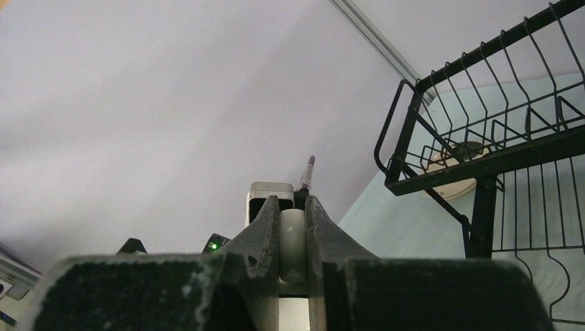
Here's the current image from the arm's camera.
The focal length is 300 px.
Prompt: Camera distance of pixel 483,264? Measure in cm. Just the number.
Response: 3.4

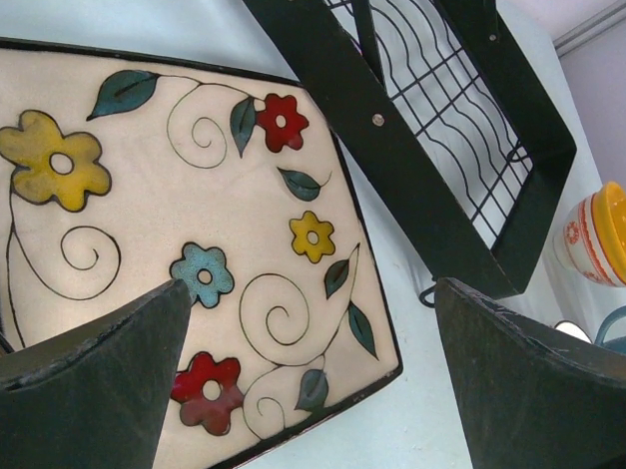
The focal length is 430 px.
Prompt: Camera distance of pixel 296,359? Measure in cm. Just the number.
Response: 24.1

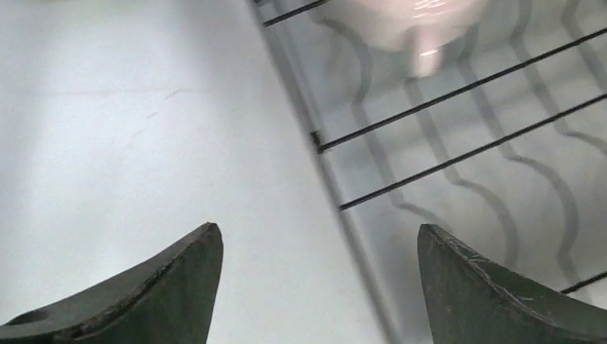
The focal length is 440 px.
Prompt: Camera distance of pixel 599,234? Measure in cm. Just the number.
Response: 23.3

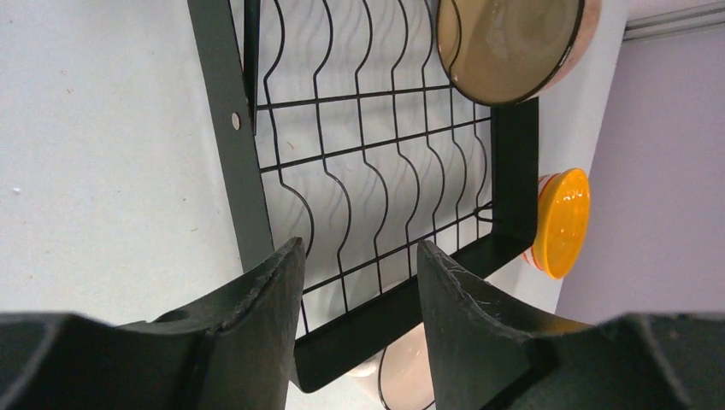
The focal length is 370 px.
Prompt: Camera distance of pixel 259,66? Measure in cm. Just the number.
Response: 22.8

